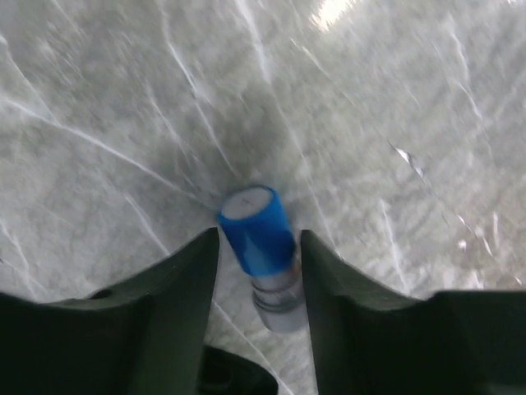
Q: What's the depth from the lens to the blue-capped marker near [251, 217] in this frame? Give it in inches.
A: It's 5.1 in away.
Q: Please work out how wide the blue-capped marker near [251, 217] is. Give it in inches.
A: About 1.0 in across.
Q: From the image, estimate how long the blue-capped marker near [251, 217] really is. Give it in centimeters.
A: My estimate is 7.2 cm.
